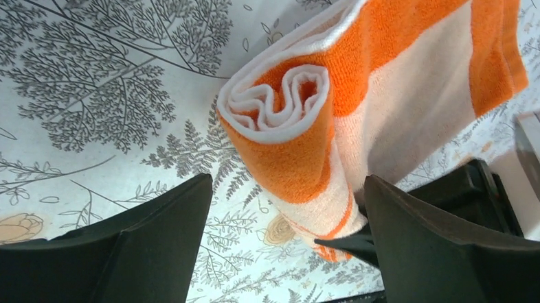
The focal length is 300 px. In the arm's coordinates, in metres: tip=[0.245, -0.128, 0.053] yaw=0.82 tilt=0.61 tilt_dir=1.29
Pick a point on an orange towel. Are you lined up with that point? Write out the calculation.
Orange towel: at (363, 90)
Spot straight below the gripper: (285, 177)
Offset right in the picture ~ 0.067 m
Offset up in the picture ~ 0.025 m
Picture right, in the arm's axes = (cos(yaw), sin(yaw)) = (cos(0.82), sin(0.82)) = (0.682, 0.731)
Picture up, in the arm's axes = (-sin(yaw), cos(yaw)) = (-0.731, 0.682)
Move = offset right * picture right + offset up * picture up = 0.067 * (0.682, 0.731) + 0.025 * (-0.731, 0.682) = (0.027, 0.066) m
New position = tip + move = (0.245, -0.128) + (0.027, 0.066) = (0.272, -0.062) m
Distance to move = sqrt(0.027**2 + 0.066**2) = 0.071 m
Lined up (within 0.02 m)? 0.071 >= 0.02, so no
